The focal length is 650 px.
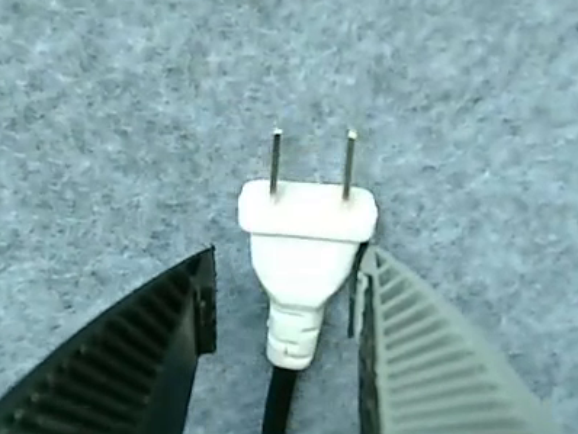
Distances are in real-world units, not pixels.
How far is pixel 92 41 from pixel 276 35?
0.032m

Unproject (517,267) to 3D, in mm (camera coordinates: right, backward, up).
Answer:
(45, -134, -10)

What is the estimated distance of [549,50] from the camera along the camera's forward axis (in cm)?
11.4

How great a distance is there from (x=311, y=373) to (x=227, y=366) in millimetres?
18

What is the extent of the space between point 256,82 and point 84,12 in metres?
0.032

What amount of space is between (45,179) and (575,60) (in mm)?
98

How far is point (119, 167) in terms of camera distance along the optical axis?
4.79 inches

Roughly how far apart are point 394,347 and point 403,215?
0.111ft

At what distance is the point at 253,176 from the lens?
0.404 ft

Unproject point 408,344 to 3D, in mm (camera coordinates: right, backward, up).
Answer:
(18, -102, -19)

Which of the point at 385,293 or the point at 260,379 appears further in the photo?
the point at 260,379

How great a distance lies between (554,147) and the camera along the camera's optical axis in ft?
0.401

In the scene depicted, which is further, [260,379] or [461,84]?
[260,379]

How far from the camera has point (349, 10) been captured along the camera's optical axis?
0.358 ft

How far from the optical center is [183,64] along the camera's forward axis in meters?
0.113

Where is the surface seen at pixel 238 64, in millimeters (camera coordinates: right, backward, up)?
(-9, -113, 27)

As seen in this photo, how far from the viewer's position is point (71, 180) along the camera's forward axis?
0.123m

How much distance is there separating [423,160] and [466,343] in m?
0.036

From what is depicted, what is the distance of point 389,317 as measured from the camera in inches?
4.23

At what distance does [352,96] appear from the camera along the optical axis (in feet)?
0.381
